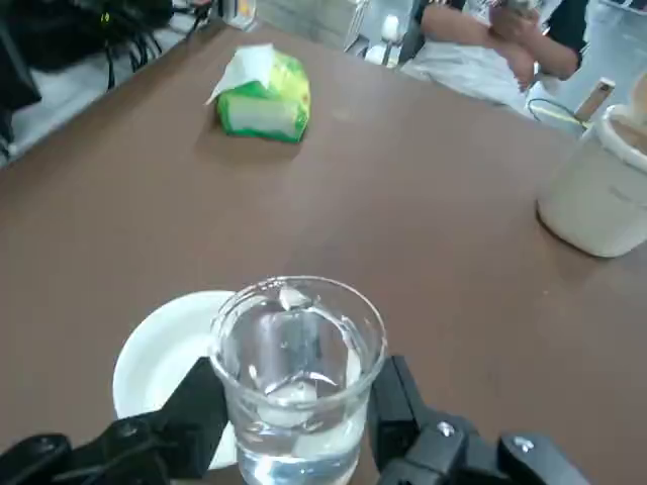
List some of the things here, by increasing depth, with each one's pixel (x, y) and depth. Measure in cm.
1. white plate: [158, 355]; 26.8 cm
2. white plastic bucket: [596, 202]; 44.0 cm
3. green tissue pack: [263, 91]; 45.7 cm

